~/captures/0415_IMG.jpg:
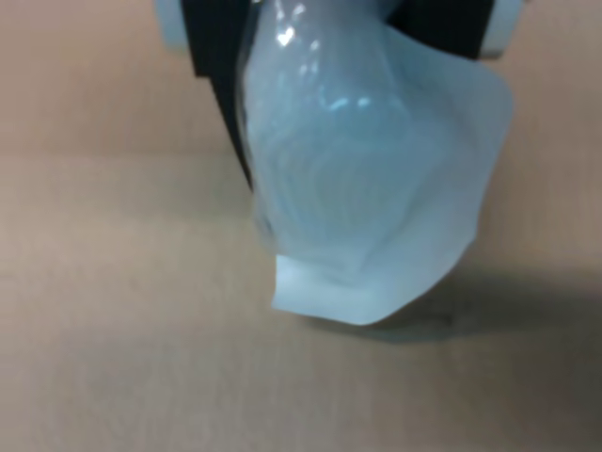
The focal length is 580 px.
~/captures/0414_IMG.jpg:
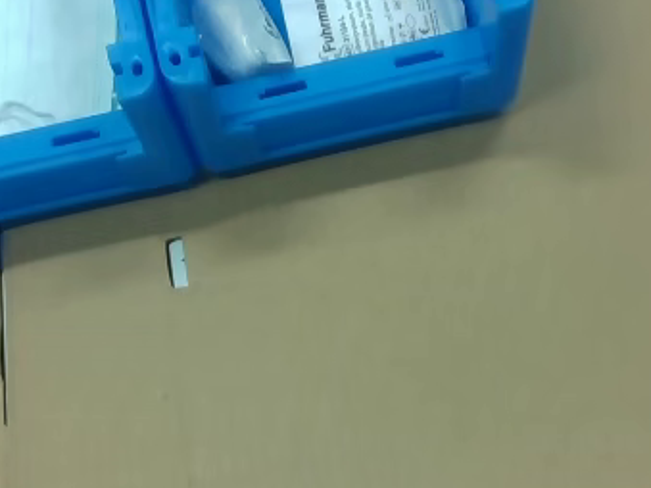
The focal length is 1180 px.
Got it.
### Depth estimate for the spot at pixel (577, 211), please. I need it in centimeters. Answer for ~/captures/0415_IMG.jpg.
13.7 cm.

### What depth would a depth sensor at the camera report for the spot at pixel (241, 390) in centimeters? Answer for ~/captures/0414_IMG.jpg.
50.1 cm.

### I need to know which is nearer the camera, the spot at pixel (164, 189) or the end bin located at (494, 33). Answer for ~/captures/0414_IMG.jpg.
The end bin located at (494, 33).

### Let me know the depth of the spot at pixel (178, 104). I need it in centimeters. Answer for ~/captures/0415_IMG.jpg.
15.9 cm.

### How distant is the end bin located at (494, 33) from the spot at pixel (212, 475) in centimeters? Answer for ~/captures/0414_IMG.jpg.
21.2 cm.

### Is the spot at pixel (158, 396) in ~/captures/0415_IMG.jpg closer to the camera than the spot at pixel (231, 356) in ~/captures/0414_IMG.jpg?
Yes.

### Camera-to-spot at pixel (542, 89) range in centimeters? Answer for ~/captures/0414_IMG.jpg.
56.5 cm.

